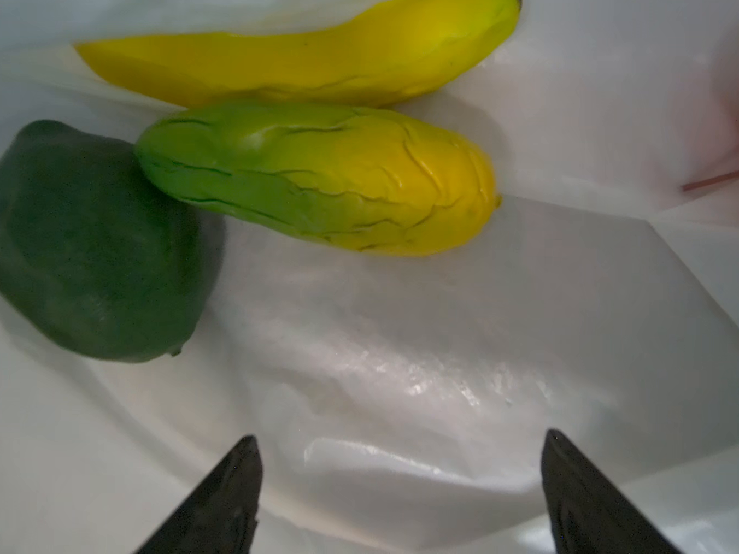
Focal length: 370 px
Q1. Suppose a grasp at the current spot misses the dark green avocado. Seen from the camera, which side of the dark green avocado did the empty grasp land on, right or left?
[A] right [B] left
A1. A

Q2. A tool is carried from the dark green avocado straight over to the yellow banana. Does it head right or left in the picture?
[A] left [B] right
A2. B

Q3. If the image is read out row by row starting from the top, is the yellow banana reached before the green-yellow fruit at (317, 175)?
[A] no [B] yes
A3. B

Q4. If you convert top-origin pixel y to y-up coordinates using y' = height - y, which has the smaller y', the dark green avocado or the yellow banana?
[A] the dark green avocado [B] the yellow banana
A4. A

